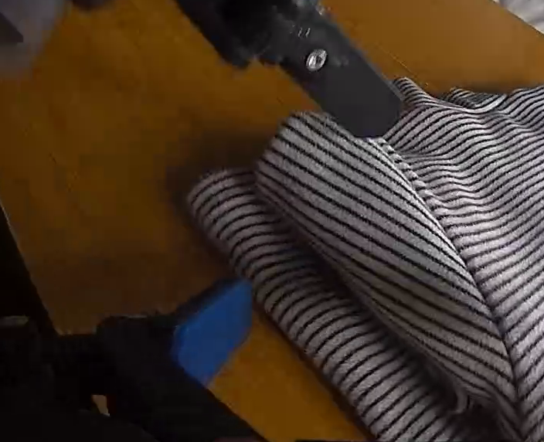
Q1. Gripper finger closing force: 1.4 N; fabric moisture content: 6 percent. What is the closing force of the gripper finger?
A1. The closing force of the gripper finger is 1.4 N.

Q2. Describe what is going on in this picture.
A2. A gripper with dark parts and a blue tip is reaching toward a folded black-and-white striped cloth. The cloth lies on a brown, wooden-looking surface, and one gripper finger is right up against it.

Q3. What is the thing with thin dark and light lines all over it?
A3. It is a piece of striped fabric, probably a garment.

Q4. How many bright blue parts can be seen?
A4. Just one.

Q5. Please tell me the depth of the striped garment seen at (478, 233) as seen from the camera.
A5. 7.1 inches.

